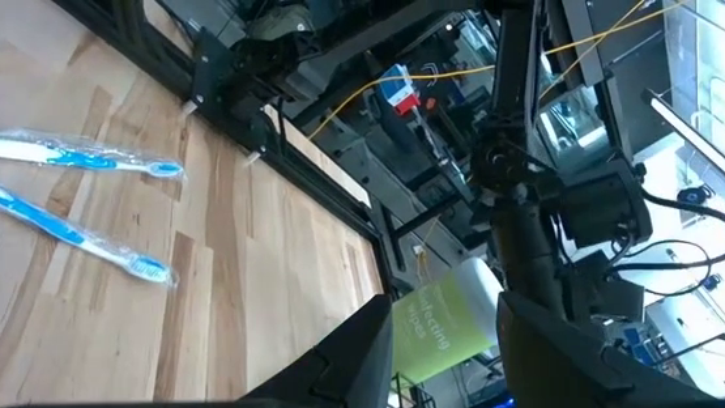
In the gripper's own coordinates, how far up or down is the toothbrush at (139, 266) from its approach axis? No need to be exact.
Down by 89 mm.
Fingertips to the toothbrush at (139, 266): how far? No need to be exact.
Approx. 334 mm.
